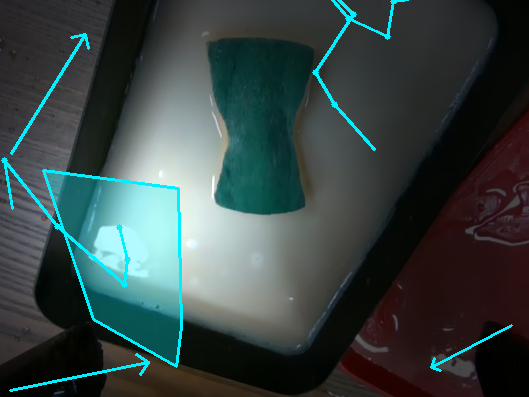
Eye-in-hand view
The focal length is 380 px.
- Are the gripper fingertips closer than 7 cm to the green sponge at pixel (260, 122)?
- No.
